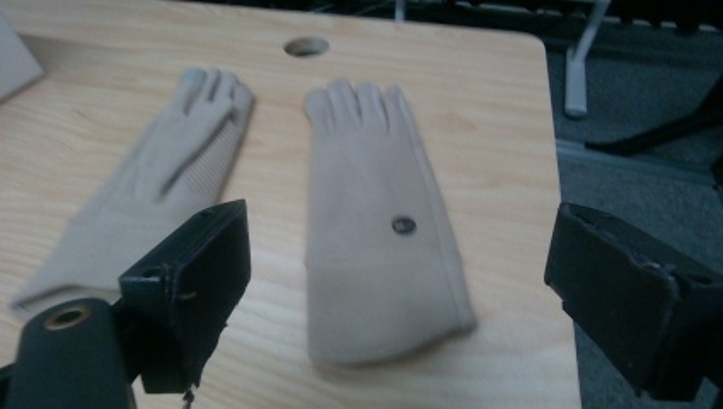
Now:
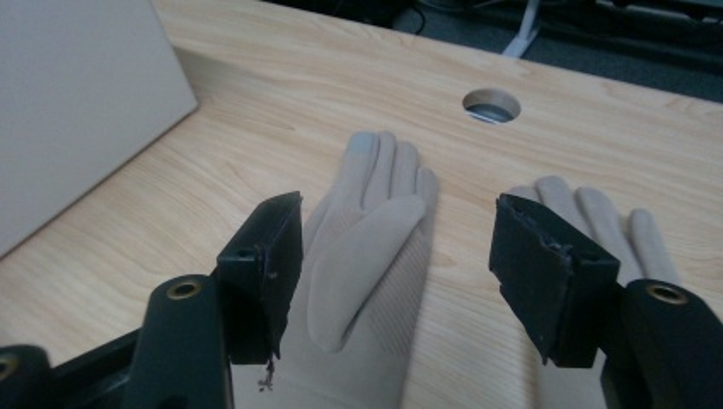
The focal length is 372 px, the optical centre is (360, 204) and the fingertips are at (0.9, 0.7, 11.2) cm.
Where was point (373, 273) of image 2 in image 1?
[189, 149]
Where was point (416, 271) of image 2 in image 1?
[229, 150]
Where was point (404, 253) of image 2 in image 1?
[218, 137]
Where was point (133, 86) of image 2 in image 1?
out of view
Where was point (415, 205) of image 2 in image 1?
[224, 103]
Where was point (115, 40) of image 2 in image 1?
out of view
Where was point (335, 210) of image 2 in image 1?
[163, 120]
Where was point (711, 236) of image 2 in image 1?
[449, 101]
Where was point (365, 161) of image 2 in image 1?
[192, 86]
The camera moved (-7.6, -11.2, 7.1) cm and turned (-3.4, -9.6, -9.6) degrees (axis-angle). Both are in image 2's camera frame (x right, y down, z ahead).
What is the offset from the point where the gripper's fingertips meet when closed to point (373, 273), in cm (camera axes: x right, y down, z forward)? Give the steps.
Same point in image 1: (189, 149)
Lens distortion: small
Without the rotation = (189, 149) rotated by (3.4, 9.6, 9.6) degrees = (270, 109)
Disparity in y = 109 − 273 = -164 px
Pixels from centre = 109 − 204 = -95 px
Depth = (focal length × move down − pixels from centre × move ahead) ÷ disparity = (372 × (-11.2) − (-95) × 7.1) ÷ (-164) = (-4166.4 − (-674.5)) ÷ (-164) = -3491.9 ÷ (-164) = 21.3 cm
Right of the camera = (x − centre x) × depth ÷ focal length = (373 − 360) × 21.3 ÷ 372 = 0.7 cm
Down from the camera = (y − centre y) × depth ÷ focal length = (273 − 204) × 21.3 ÷ 372 = 4.0 cm
From the fingertips = (right, down, depth) − fingertips = (0.7, 4.0, 21.3) − (0.9, 0.7, 11.2) = (-0.2, 3.3, 10.1) cm
Between the fingers? no
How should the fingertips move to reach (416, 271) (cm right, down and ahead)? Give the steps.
Same point in image 1: (229, 150)
Lens distortion: small
Without the rotation = (229, 150) rotated by (3.4, 9.6, 9.6) degrees = (307, 115)
Disparity in y = 115 − 271 = -156 px
Pixels from centre = 115 − 204 = -89 px
Depth = (focal length × move down − pixels from centre × move ahead) ÷ disparity = (372 × (-11.2) − (-89) × 7.1) ÷ (-156) = (-4166.4 − (-631.9)) ÷ (-156) = -3534.5 ÷ (-156) = 22.7 cm
Right of the camera = (x − centre x) × depth ÷ focal length = (416 − 360) × 22.7 ÷ 372 = 3.4 cm
Down from the camera = (y − centre y) × depth ÷ focal length = (271 − 204) × 22.7 ÷ 372 = 4.1 cm
From the fingertips = (right, down, depth) − fingertips = (3.4, 4.1, 22.7) − (0.9, 0.7, 11.2) = (2.5, 3.4, 11.5) cm
Between the fingers? no
